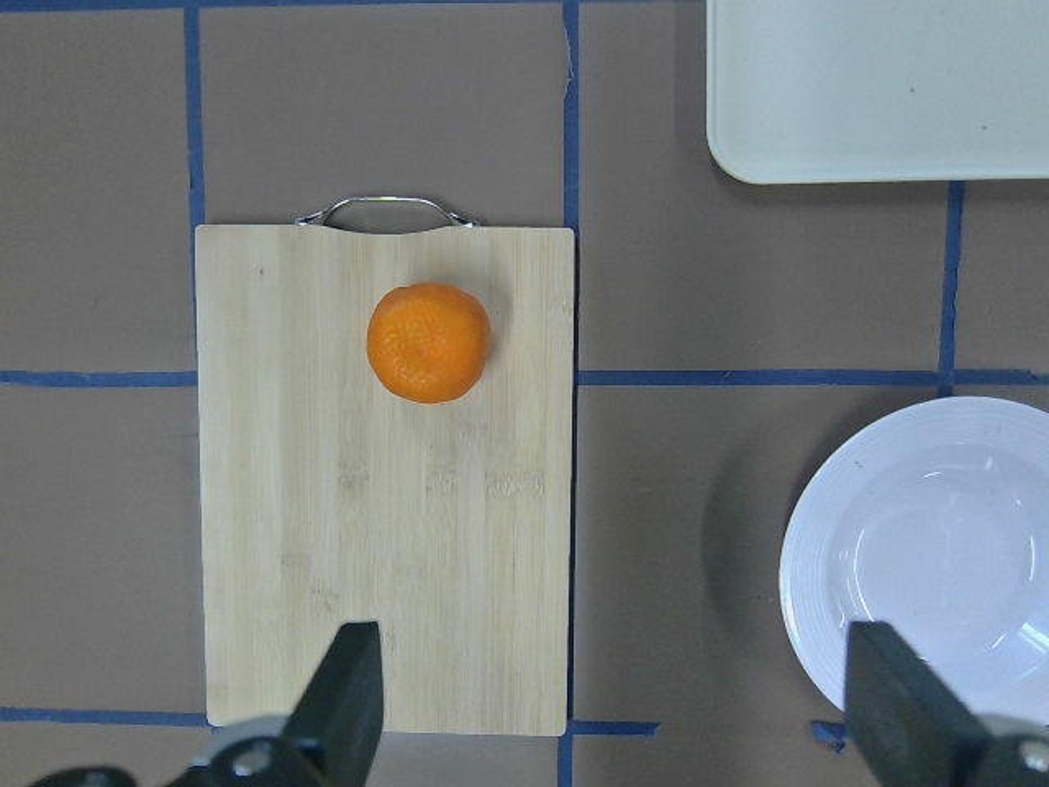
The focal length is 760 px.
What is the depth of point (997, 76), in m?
0.466
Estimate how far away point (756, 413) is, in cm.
49.3
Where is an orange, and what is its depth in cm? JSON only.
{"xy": [428, 328], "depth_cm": 41.4}
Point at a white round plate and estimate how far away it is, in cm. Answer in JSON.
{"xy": [920, 528], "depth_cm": 48.9}
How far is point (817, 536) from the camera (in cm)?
46.8
